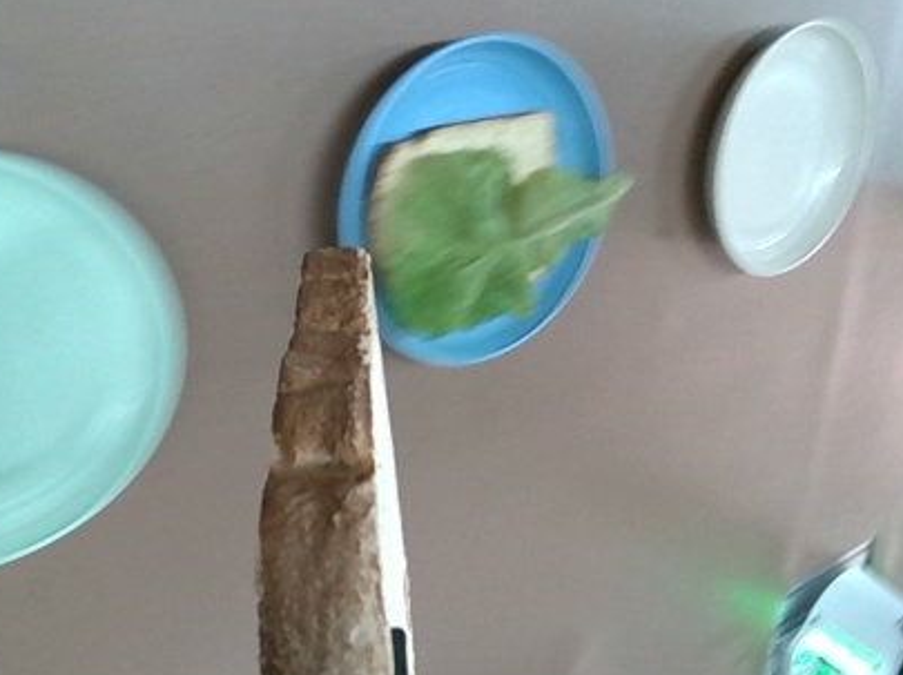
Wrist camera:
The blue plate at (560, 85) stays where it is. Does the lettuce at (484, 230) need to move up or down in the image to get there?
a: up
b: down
a: up
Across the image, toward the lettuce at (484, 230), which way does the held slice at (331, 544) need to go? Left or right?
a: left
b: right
b: right
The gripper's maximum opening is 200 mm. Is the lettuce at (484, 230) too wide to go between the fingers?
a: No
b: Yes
a: No
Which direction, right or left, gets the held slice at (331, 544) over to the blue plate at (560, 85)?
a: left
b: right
b: right
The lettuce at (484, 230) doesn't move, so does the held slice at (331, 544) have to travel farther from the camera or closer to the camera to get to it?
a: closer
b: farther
b: farther
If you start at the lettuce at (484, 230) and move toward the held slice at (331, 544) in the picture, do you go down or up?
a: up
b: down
b: down
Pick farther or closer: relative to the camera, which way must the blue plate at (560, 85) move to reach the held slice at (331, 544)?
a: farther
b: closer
b: closer
